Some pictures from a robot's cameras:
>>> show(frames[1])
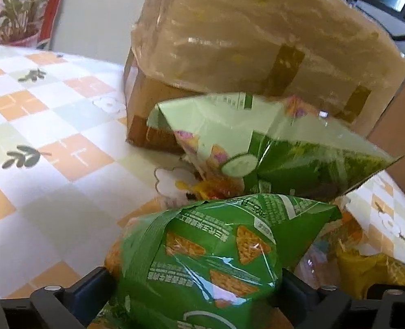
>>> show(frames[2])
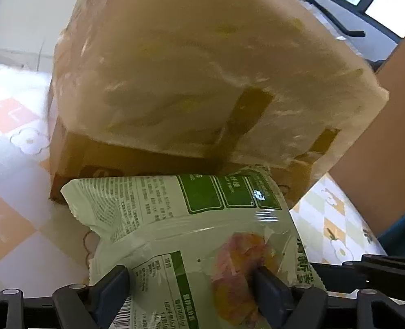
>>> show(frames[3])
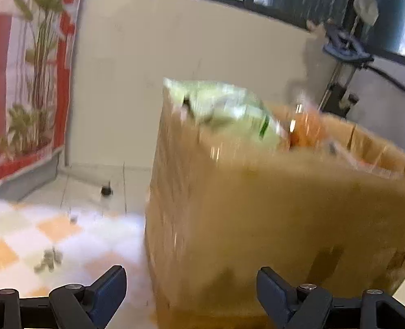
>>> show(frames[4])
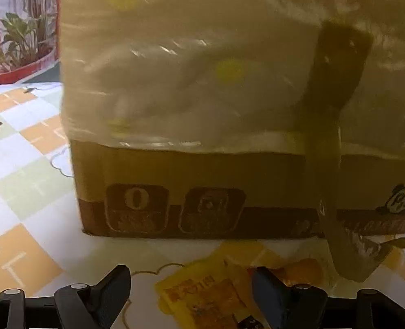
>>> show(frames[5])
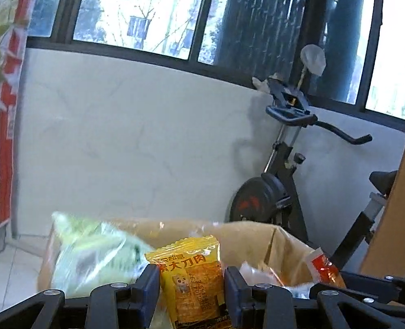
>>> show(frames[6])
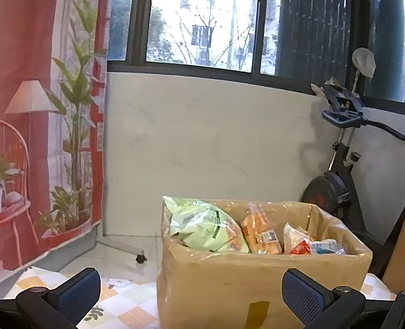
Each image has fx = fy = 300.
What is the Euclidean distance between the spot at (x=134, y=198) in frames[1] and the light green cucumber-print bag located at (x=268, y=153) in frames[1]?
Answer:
120 millimeters
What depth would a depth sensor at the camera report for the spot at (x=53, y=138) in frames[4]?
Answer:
265 millimeters
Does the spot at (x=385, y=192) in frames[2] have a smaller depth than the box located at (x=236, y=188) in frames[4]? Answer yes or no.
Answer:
no
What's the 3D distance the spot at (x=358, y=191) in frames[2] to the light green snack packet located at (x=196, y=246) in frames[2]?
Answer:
629 millimeters
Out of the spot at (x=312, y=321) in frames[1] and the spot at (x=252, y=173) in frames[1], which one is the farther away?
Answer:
the spot at (x=252, y=173) in frames[1]
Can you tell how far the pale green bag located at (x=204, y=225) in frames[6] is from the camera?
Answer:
395 millimeters
